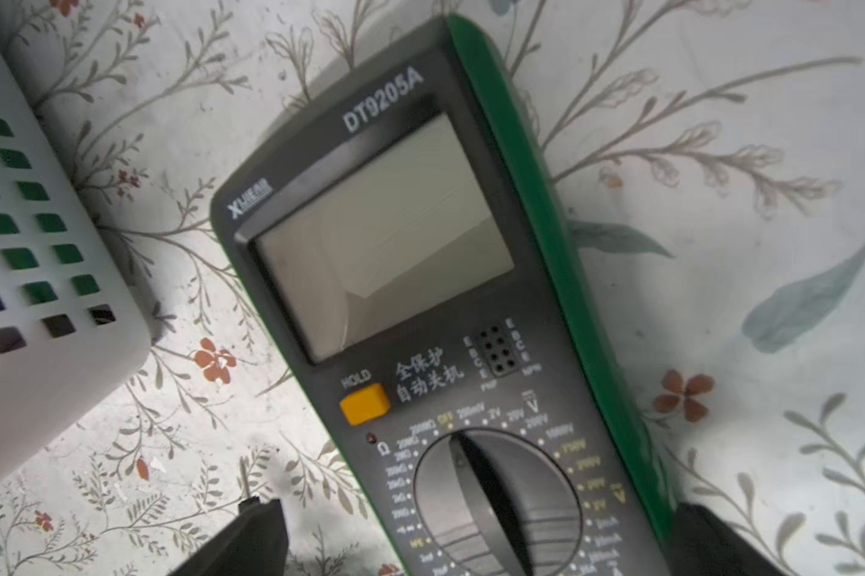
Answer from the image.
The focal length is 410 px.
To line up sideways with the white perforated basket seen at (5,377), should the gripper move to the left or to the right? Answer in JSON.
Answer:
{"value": "left"}
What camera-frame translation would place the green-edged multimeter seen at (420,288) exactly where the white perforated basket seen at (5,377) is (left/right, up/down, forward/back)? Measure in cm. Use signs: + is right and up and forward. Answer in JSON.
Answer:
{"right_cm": -11.3, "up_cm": -2.2, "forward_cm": 1.2}
